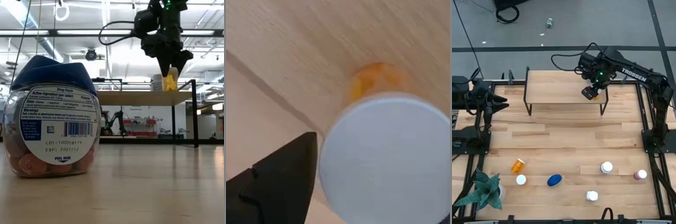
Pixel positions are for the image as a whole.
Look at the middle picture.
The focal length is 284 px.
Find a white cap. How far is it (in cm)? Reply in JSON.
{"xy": [394, 163], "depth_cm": 7.9}
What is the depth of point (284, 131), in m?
0.318
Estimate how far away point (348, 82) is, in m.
0.145
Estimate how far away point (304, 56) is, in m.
0.142
